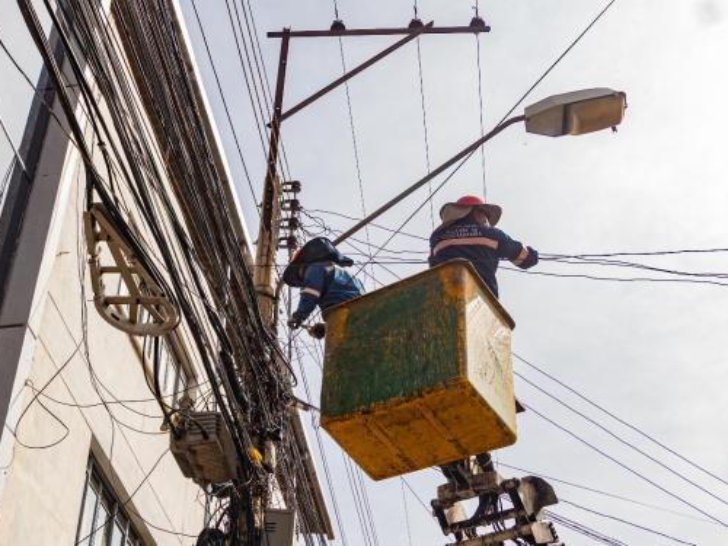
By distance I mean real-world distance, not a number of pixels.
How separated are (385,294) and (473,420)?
76 cm

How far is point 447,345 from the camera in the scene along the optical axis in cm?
463

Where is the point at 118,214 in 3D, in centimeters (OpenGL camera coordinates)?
(-114, 27, -499)

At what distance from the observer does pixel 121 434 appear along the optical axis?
7904 mm

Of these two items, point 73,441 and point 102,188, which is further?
point 73,441

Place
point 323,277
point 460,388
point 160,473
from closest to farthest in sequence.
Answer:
point 460,388
point 323,277
point 160,473

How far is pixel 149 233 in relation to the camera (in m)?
9.09

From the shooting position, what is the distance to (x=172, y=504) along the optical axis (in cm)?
920

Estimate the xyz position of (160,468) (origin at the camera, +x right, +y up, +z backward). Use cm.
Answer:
(-169, -162, -894)

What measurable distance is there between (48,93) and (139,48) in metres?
1.03

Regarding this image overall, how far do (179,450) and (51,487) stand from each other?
78cm

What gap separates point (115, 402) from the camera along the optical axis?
784cm

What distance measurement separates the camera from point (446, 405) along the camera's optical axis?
4580mm

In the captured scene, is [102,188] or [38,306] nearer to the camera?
[102,188]

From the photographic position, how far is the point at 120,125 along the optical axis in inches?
194

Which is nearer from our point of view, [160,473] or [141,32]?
[141,32]

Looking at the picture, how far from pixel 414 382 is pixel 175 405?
5348mm

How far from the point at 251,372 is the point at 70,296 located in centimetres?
148

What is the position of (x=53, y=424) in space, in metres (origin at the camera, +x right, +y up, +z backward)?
(-1.88, -0.91, -6.49)

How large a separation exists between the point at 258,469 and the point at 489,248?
2.30 m

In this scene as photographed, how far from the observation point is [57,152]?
23.4ft

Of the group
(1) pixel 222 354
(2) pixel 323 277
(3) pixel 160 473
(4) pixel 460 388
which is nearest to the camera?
(4) pixel 460 388

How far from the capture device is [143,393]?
340 inches
